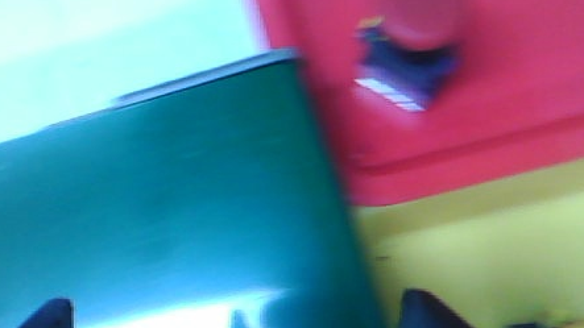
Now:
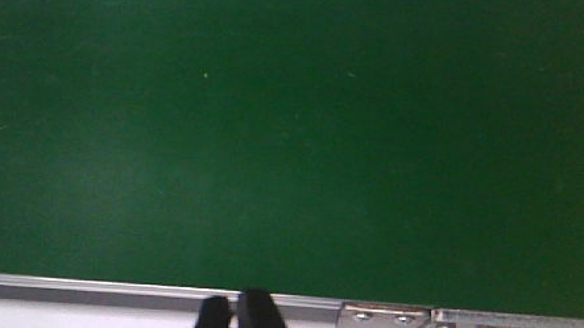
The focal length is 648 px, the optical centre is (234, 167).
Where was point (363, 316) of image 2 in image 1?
out of view
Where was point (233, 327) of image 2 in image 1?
on the gripper
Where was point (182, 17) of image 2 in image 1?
out of view
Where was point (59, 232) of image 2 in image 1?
out of view
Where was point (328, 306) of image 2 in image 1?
out of view
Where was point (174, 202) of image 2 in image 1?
out of view
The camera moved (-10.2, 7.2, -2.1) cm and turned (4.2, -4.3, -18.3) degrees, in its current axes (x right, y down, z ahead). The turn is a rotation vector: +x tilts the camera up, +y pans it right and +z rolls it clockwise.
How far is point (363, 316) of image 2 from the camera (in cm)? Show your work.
Match in image 1: out of view, so can't triangulate
Depth by eye ≈ 25.7 cm
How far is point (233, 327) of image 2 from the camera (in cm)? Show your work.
Match in image 1: it moves with the camera, so can't triangulate
Depth by eye ≈ 10.0 cm
